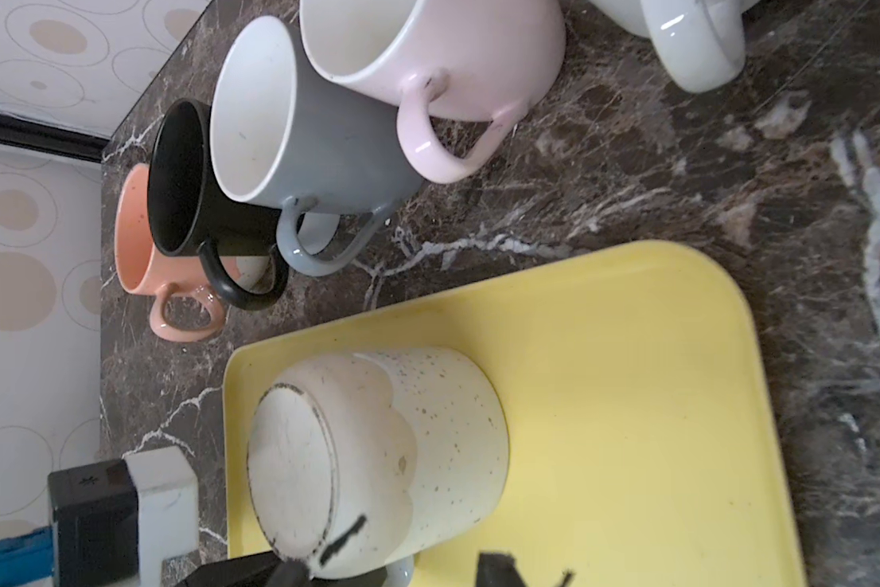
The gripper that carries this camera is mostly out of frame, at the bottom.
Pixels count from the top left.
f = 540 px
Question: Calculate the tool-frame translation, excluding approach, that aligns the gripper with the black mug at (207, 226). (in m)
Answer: The alignment correction needed for the black mug at (207, 226) in the tool frame is 0.102 m to the left and 0.022 m down.

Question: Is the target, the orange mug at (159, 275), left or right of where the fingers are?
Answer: Left, I think.

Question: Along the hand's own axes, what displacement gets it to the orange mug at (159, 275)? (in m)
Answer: In the end effector's frame, the offset from the fingertips to the orange mug at (159, 275) is 0.160 m to the left, 0.078 m down and 0.274 m forward.

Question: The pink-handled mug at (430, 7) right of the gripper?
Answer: yes

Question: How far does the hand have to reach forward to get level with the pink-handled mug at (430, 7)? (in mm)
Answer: Something like 133 mm.

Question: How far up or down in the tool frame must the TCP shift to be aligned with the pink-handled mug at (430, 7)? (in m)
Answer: The gripper's vertical error to the pink-handled mug at (430, 7), expressed in its own frame, is 0.083 m up.

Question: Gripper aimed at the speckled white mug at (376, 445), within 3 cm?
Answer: no

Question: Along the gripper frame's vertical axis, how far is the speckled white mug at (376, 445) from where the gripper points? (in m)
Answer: The up/down move of the end effector in its own frame that lines it up with the speckled white mug at (376, 445) is 0.060 m down.

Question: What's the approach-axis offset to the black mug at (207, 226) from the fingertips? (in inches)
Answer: Approximately 8.6 in.

